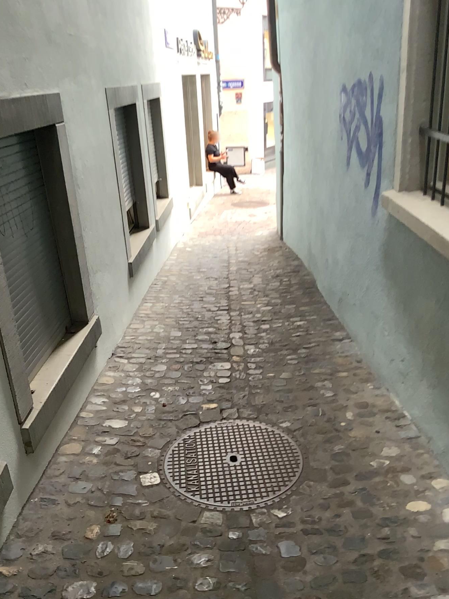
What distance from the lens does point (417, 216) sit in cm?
248

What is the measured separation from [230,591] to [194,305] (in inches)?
117

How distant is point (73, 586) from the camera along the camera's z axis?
76.0 inches

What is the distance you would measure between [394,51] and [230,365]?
209 cm

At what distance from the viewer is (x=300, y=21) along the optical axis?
4.96 meters

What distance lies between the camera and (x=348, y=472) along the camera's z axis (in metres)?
2.47

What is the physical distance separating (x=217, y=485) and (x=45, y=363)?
107cm

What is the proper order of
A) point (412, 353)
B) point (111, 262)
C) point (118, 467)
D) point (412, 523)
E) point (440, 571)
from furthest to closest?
1. point (111, 262)
2. point (412, 353)
3. point (118, 467)
4. point (412, 523)
5. point (440, 571)

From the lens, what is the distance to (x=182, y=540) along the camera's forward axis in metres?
2.14

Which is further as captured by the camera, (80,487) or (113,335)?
(113,335)

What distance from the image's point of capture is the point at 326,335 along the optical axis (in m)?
3.92

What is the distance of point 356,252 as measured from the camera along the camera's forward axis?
3.72 metres

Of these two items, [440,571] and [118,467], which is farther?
[118,467]

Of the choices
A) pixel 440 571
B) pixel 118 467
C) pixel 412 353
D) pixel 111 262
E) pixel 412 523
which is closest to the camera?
pixel 440 571

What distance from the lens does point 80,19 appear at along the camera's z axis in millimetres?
3351

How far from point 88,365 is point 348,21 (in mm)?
2792

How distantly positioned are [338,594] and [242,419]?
1.23 m

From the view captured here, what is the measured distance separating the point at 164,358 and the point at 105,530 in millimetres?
1624

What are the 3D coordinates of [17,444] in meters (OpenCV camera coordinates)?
(-0.84, 0.59, 2.18)

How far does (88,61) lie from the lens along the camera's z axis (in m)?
3.43

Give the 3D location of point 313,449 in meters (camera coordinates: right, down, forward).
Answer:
(0.45, 0.75, 2.68)

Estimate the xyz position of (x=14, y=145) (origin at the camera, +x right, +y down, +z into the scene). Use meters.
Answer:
(-0.98, -0.72, 2.53)

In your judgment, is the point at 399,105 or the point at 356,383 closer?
the point at 399,105
